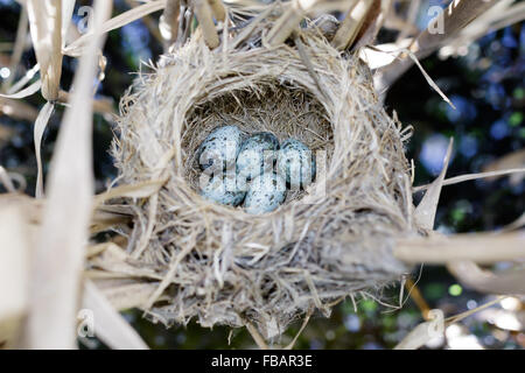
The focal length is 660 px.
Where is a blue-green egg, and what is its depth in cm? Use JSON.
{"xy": [257, 155], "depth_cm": 25.2}
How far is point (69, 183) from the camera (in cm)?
14.8
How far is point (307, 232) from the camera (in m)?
0.19
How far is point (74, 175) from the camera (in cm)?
14.8
